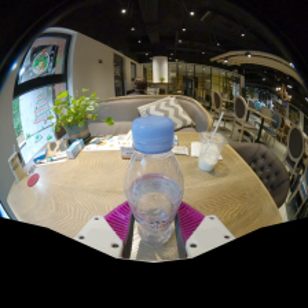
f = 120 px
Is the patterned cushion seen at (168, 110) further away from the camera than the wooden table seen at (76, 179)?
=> Yes.
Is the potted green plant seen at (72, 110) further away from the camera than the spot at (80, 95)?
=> No.
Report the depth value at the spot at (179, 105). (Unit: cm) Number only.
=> 128.7
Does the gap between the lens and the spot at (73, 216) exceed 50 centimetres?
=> No.
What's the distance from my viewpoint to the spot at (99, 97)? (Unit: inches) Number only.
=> 90.7
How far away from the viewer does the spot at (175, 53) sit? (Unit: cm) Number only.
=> 383.9
